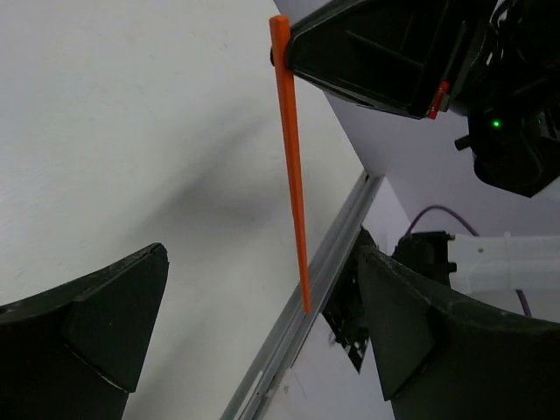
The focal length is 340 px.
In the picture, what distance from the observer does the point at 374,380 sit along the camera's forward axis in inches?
20.11

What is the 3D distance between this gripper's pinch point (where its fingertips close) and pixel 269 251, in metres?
0.267

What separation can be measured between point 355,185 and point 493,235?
34.3 cm

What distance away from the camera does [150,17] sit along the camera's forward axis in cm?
37.0

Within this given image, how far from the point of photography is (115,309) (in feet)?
0.336

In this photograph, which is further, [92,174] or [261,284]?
[261,284]

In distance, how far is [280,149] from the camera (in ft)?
1.587

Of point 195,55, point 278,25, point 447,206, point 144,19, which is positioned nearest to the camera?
point 278,25

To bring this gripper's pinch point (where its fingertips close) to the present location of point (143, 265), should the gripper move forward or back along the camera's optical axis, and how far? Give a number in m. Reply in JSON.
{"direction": "back", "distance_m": 0.026}

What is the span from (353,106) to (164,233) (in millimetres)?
500

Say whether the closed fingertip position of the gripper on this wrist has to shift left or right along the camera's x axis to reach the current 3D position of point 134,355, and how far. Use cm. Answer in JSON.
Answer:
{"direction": "left", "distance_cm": 4.2}

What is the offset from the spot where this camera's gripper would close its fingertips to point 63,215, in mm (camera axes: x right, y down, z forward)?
(-154, -15, 109)

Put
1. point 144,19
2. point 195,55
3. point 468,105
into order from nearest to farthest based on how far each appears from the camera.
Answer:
point 468,105, point 144,19, point 195,55

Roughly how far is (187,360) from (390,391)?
23.9 cm

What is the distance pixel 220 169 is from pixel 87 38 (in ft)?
0.574

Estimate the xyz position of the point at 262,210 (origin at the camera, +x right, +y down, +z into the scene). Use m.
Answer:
(-0.014, -0.004, 0.425)

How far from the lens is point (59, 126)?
0.893ft

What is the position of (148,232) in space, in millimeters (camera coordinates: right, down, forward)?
(-112, 17, 306)

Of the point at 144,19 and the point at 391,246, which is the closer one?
the point at 144,19

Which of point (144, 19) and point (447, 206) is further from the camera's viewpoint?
point (447, 206)

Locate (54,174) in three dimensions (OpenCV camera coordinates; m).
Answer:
(-0.168, -0.030, 0.261)

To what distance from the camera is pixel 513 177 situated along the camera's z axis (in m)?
0.263

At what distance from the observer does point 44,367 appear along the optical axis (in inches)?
2.81

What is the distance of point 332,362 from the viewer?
446 millimetres

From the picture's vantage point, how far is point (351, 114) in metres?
0.690

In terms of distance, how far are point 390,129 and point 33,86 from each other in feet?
1.949

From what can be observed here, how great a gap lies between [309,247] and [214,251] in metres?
0.163
